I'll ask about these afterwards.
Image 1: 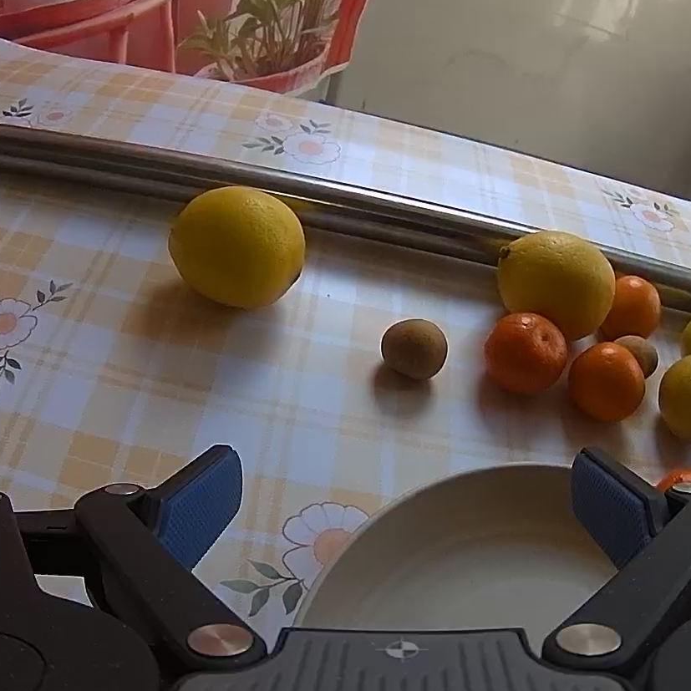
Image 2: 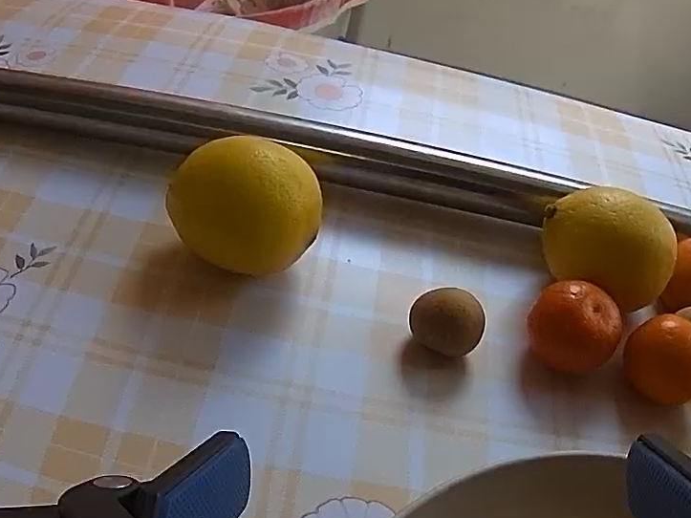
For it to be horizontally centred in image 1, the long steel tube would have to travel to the right.
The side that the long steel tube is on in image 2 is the left.
